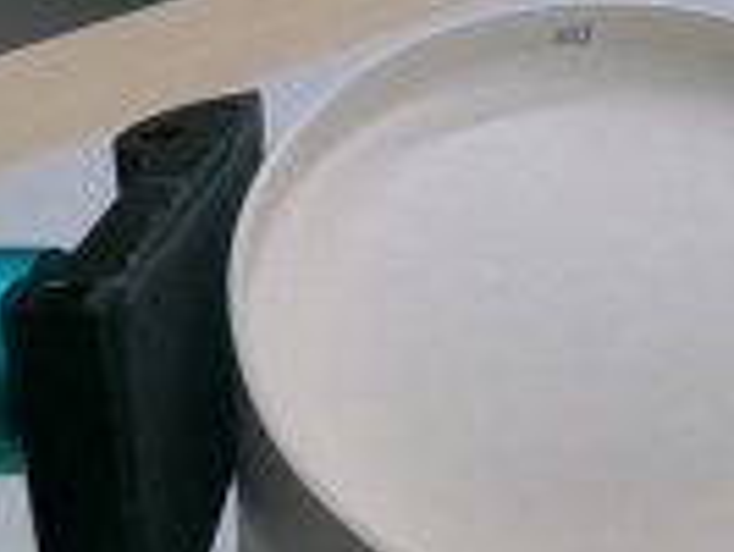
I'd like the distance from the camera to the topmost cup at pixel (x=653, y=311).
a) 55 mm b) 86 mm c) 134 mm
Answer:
b
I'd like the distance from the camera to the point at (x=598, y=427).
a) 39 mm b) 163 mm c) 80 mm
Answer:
c
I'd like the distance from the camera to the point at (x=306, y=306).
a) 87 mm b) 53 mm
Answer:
a
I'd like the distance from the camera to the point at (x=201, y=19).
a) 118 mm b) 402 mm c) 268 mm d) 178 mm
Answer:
b
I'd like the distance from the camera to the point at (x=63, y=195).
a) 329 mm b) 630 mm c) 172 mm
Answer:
a
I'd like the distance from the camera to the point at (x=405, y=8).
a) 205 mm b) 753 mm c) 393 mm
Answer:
c
